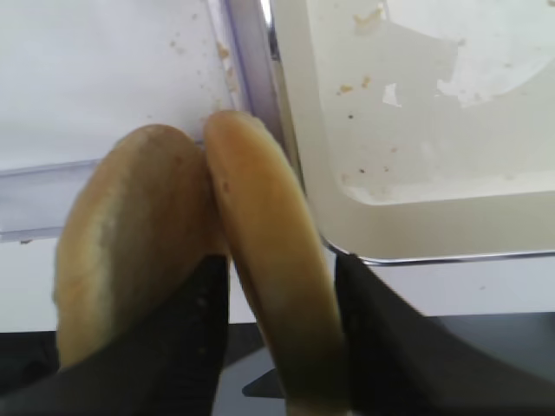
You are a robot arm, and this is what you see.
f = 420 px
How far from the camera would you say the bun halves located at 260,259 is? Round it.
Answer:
The distance between the lens and the bun halves located at 260,259 is 8 cm.
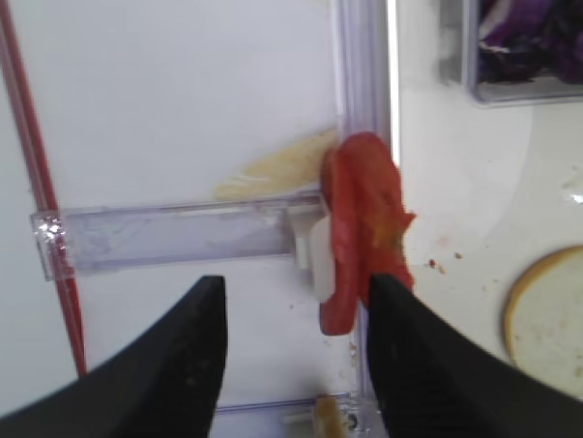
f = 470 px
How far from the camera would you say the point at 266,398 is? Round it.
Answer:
The distance between the lens and the point at 266,398 is 30 cm.
